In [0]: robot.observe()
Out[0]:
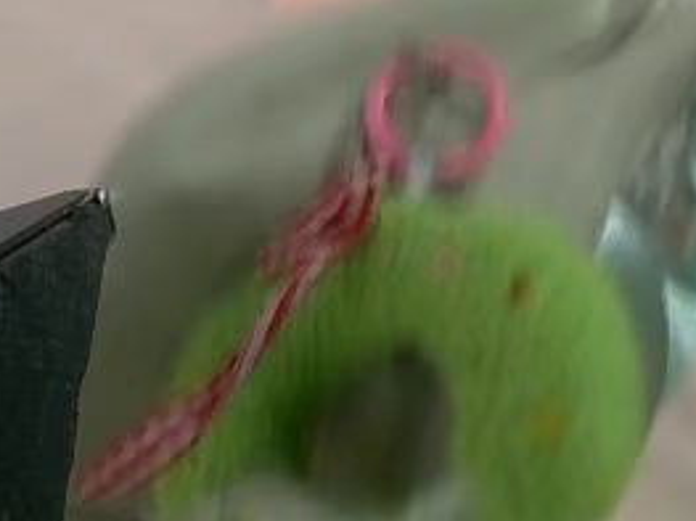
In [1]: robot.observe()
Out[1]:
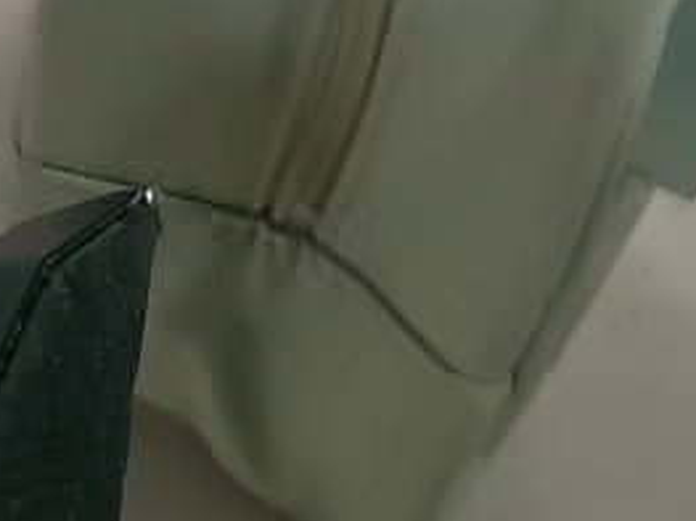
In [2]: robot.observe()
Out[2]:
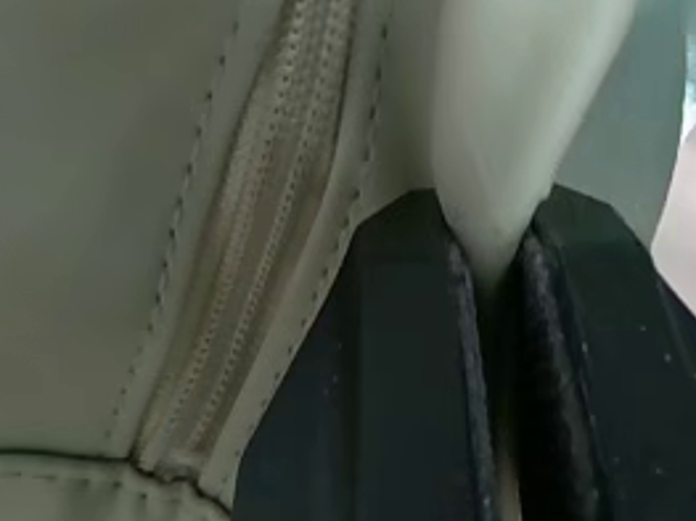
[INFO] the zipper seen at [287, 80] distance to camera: 9.3 cm
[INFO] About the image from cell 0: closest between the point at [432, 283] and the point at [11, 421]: the point at [11, 421]
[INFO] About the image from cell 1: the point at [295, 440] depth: 16.6 cm
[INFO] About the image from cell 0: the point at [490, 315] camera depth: 14.8 cm
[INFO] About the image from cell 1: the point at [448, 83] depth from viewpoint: 13.3 cm
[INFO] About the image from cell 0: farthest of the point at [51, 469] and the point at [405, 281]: the point at [405, 281]
